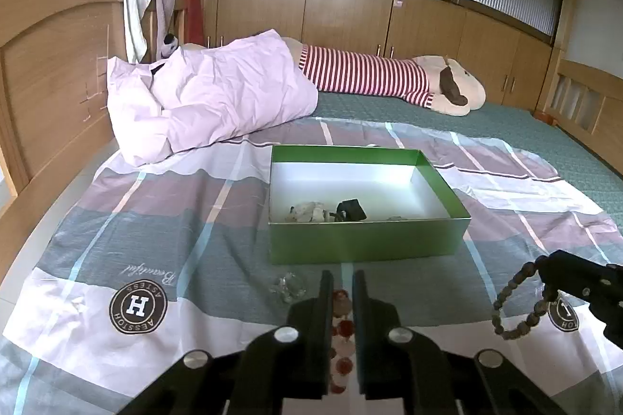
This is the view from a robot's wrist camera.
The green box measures 294 mm across.
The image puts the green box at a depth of 555 mm.
